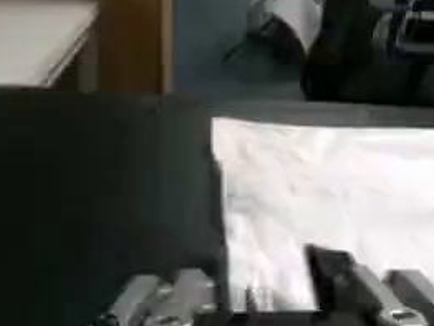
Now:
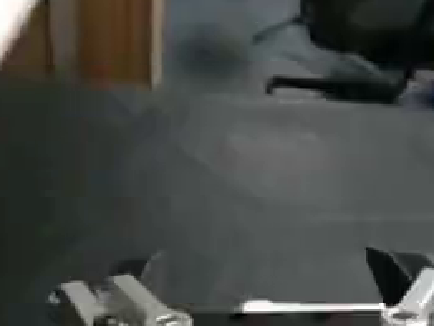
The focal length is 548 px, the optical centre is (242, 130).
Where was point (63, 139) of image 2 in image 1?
[90, 120]
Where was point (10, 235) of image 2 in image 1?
[53, 164]
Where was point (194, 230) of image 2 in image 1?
[181, 163]
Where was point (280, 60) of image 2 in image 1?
hidden
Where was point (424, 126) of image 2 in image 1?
[364, 113]
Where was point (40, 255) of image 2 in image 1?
[74, 173]
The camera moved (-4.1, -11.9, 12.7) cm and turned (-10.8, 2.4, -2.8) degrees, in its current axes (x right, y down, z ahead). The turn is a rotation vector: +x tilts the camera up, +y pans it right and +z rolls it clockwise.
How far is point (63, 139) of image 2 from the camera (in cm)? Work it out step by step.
In image 1: (90, 120)
Lens distortion: small
Corrected for the turn = (90, 120) rotated by (10.8, -2.4, 2.8) degrees = (64, 6)
Disparity in y = 6 - 139 = -133 px
Pixels from centre = 6 - 130 = -124 px
Depth = (focal length * move down - pixels from centre * move ahead) / disparity = (548 * (-11.9) - (-124) * 12.7) / (-133) = (-6521.2 - (-1574.8)) / (-133) = -4946.4 / (-133) = 37.2 cm
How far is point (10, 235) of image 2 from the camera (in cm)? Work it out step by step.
In image 1: (53, 164)
Lens distortion: small
Corrected for the turn = (53, 164) rotated by (10.8, -2.4, 2.8) degrees = (26, 50)
Disparity in y = 50 - 235 = -185 px
Pixels from centre = 50 - 130 = -80 px
Depth = (focal length * move down - pixels from centre * move ahead) / disparity = (548 * (-11.9) - (-80) * 12.7) / (-185) = (-6521.2 - (-1016)) / (-185) = -5505.2 / (-185) = 29.8 cm
